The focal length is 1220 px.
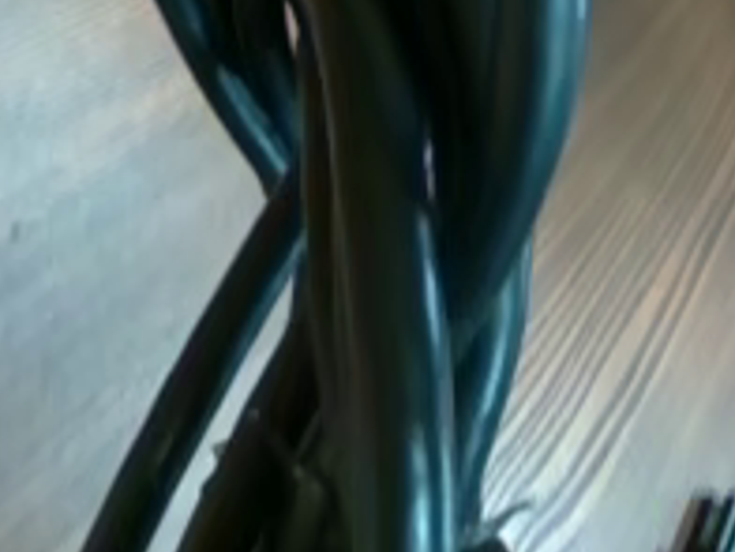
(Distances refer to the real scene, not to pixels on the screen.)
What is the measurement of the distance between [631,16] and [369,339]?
2.156 feet

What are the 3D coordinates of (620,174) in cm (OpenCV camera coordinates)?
(13.8, -5.6, 65.5)

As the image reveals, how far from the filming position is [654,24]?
2.382ft

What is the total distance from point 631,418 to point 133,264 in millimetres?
337

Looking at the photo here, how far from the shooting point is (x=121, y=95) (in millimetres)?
374

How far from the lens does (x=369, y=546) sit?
0.075 m

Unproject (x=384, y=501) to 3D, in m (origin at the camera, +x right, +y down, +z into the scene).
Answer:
(0.001, 0.013, 0.074)

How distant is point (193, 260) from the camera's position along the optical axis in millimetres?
390

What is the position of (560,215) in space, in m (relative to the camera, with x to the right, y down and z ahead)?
(0.095, -0.030, 0.592)

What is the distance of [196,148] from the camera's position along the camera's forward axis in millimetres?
396

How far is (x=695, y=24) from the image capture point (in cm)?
78.0

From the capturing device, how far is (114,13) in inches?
14.75

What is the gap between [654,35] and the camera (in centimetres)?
72.4

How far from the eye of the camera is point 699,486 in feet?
2.229
